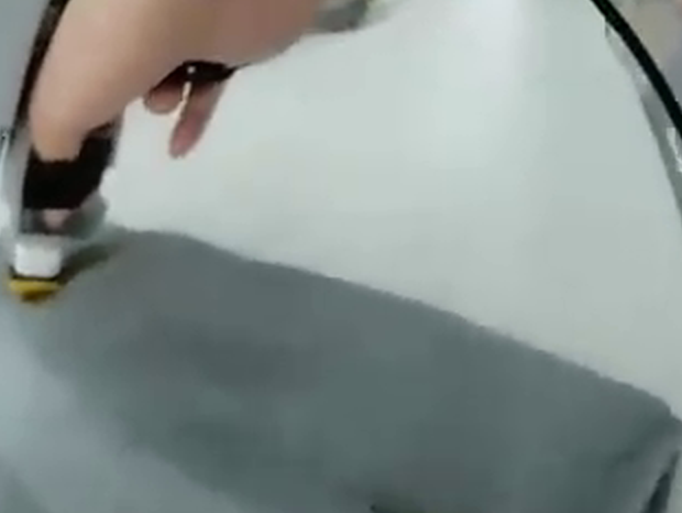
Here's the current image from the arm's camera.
(1) If you measured from the camera, would the surface at (489, 454) or the surface at (456, 326) be closer?
Solution: Pretty sure it's the surface at (489, 454).
(2) Out of the surface at (163, 307) and the surface at (392, 135), which is closer in?
Solution: The surface at (163, 307), I think.
(3) please estimate depth for the surface at (368, 333)
Use cm.
Solution: Estimated at 15.8 centimeters.
